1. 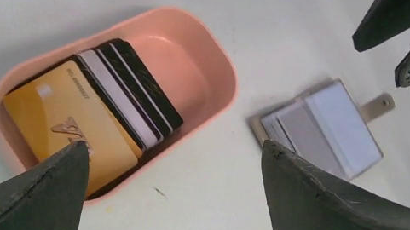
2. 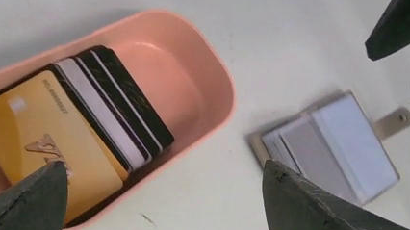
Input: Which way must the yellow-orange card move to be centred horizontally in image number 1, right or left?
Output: Right
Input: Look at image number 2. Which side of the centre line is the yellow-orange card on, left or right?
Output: Left
